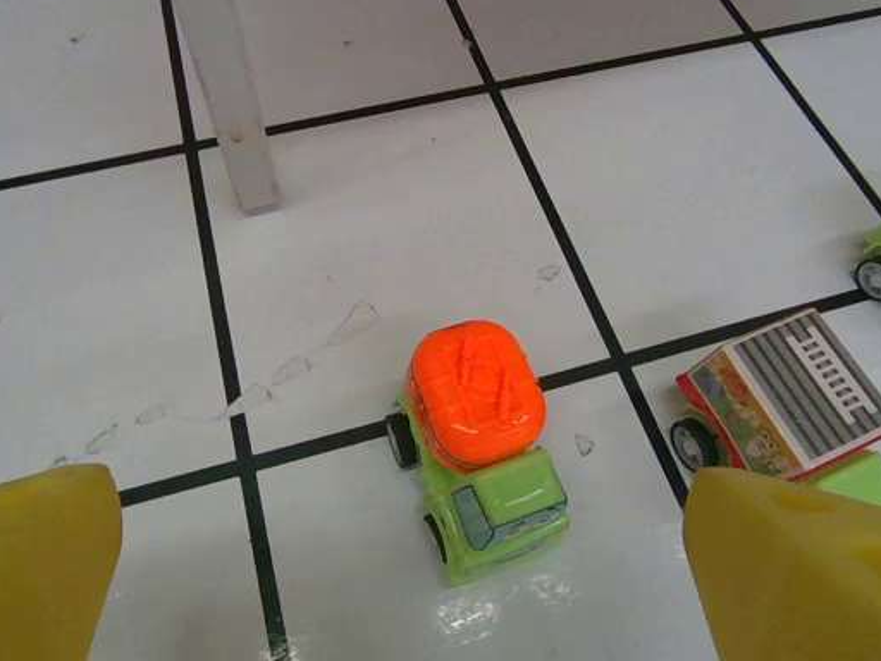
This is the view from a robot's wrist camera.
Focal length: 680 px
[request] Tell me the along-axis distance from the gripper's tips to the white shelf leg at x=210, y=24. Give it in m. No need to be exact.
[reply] About 0.08 metres.
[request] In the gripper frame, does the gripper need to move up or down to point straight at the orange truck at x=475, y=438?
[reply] Down.
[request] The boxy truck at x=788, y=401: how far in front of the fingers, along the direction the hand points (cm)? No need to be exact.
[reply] About 4 centimetres.
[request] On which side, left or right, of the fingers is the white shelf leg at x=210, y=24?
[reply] Left.
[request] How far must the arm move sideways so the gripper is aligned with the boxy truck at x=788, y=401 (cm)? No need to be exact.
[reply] Right: 8 centimetres.
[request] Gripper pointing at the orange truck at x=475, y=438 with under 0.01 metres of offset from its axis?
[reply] No.
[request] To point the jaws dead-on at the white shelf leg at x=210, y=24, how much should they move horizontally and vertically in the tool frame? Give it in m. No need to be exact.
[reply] Left: 0.04 metres; up: 0.05 metres.
